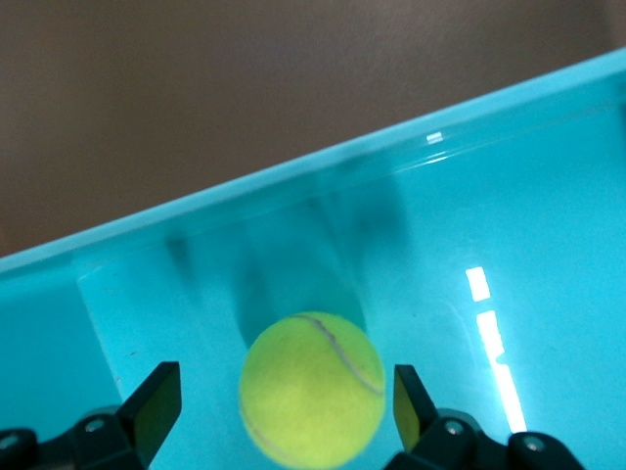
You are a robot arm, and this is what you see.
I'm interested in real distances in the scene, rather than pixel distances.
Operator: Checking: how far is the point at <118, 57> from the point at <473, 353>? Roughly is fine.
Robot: About 231 mm.
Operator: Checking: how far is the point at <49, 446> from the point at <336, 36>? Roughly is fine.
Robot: About 184 mm.
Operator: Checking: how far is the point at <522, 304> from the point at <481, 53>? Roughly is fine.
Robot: About 115 mm.
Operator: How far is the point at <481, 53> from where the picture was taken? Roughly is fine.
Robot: About 162 mm.
